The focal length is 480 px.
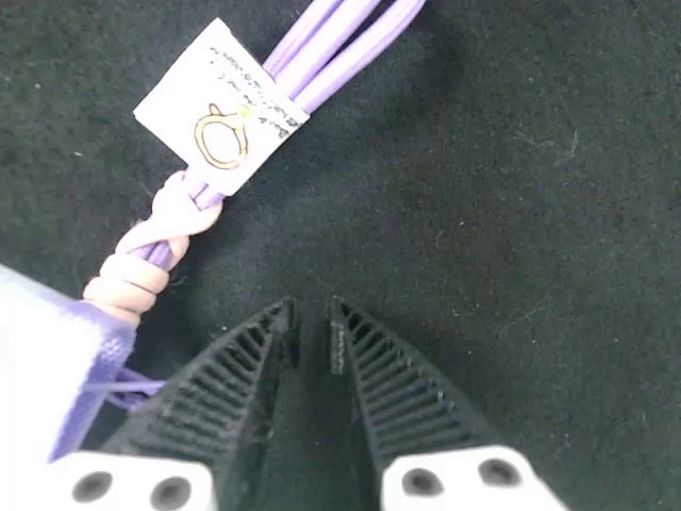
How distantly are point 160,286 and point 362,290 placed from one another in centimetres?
5.6

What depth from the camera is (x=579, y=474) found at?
0.508 ft

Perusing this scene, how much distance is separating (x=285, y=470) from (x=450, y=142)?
10.8 centimetres

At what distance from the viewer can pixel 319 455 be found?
14.2 centimetres

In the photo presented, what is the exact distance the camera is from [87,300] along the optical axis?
0.120 meters

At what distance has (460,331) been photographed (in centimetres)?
14.8

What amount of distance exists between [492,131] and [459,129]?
1.1cm

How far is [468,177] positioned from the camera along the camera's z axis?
0.484ft

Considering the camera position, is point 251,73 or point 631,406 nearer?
point 251,73

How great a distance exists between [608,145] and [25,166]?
0.171 meters

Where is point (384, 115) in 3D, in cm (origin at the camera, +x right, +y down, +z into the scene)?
(1.5, -3.9, 14.3)

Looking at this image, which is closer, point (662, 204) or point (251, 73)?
point (251, 73)

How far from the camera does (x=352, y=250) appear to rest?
0.467 ft

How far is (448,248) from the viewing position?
14.7cm

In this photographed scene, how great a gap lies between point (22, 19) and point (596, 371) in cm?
19.5

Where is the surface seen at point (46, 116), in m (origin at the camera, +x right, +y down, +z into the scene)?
(-0.076, -0.035, 0.128)

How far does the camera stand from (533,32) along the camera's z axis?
0.150 metres

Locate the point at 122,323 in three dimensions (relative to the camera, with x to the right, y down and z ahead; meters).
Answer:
(-0.048, 0.017, 0.111)

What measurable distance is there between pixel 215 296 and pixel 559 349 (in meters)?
0.107

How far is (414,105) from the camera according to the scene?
14.4 centimetres
